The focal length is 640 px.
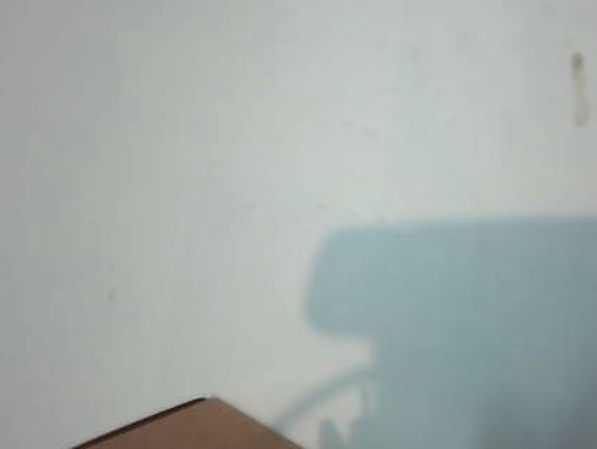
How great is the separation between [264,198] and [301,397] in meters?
0.051

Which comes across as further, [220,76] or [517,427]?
[220,76]

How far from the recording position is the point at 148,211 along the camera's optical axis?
0.611 ft

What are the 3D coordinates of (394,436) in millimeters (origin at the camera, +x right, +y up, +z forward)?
(22, -49, 145)

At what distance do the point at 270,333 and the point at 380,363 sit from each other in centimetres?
3.2

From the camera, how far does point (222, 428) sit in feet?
0.518

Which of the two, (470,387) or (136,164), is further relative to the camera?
(136,164)

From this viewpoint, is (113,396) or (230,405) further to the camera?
(113,396)

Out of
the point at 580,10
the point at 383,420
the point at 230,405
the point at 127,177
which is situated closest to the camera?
the point at 580,10

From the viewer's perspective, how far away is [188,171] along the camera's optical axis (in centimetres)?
17.8

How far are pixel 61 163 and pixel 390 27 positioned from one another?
4.52 inches

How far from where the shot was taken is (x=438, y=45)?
0.139 meters

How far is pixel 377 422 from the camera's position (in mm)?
147

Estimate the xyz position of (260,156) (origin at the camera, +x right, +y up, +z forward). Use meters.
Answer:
(-0.010, 0.017, 0.164)

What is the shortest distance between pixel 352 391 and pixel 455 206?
5.1cm

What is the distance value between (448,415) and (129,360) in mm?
99

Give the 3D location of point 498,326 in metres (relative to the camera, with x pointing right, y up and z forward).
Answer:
(0.042, -0.021, 0.132)

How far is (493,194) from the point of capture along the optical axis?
13.2 cm

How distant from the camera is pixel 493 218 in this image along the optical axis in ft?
0.434

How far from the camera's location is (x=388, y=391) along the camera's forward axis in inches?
5.73

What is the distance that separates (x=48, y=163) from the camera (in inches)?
8.24

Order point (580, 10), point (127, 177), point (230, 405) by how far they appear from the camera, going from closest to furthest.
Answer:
1. point (580, 10)
2. point (230, 405)
3. point (127, 177)

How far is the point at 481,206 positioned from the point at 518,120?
19mm
